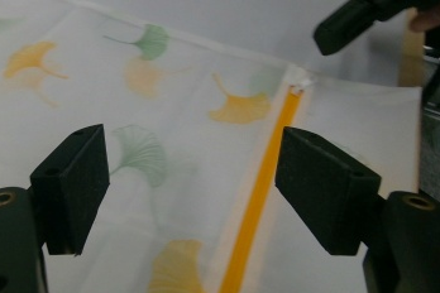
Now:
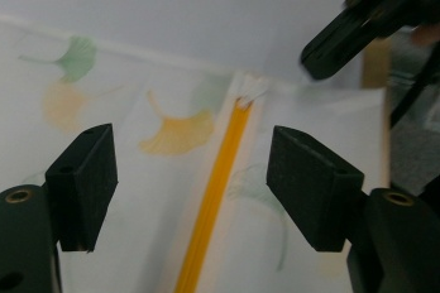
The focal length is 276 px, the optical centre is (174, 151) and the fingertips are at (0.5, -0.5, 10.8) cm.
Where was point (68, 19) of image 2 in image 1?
[143, 10]
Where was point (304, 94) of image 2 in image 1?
[347, 87]
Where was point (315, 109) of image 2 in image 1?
[358, 101]
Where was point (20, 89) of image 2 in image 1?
[105, 61]
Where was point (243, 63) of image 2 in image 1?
[295, 57]
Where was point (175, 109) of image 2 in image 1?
[237, 89]
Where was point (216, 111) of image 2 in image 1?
[272, 95]
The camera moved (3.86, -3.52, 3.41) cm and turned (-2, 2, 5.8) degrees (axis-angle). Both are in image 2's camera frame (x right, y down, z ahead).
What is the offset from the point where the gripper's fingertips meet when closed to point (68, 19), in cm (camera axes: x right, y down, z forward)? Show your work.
In image 1: (143, 10)
Lens distortion: small
With the camera's turn undone = (143, 10) rotated by (2, -2, -5.8) degrees = (118, 1)
Disparity in x = 118 - 68 = 50 px
Pixels from centre = 118 - 174 = -56 px
Depth = (focal length * move right - pixels from centre * move ahead) / disparity = (276 * 3.86 - (-56) * 3.41) / 50 = (1065.36 - (-190.96)) / 50 = 1256.32 / 50 = 25.1 cm
Right of the camera ~ -9.8 cm
Down from the camera ~ -12.2 cm
Offset = (right, down, depth) - fingertips = (-9.8, -12.2, 25.1) - (0.5, -0.5, 10.8) = (-10.3, -11.7, 14.3) cm
Would the fingertips close on that exact spot? no
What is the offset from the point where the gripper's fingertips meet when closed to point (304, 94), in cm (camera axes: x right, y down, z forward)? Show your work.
In image 1: (347, 87)
Lens distortion: small
With the camera's turn undone = (347, 87) rotated by (2, -2, -5.8) degrees = (328, 62)
Disparity in y = 62 - 94 = -32 px
Pixels from centre = 62 - 151 = -89 px
Depth = (focal length * move down - pixels from centre * move ahead) / disparity = (276 * (-3.52) - (-89) * 3.41) / (-32) = (-971.52 - (-303.49)) / (-32) = -668.03 / (-32) = 20.9 cm
Right of the camera = (x - centre x) * depth / focal length = (304 - 174) * 20.9 / 276 = 9.8 cm
Down from the camera = (y - centre y) * depth / focal length = (94 - 151) * 20.9 / 276 = -4.3 cm
Offset = (right, down, depth) - fingertips = (9.8, -4.3, 20.9) - (0.5, -0.5, 10.8) = (9.3, -3.8, 10.1) cm
Would the fingertips close on that exact spot? no
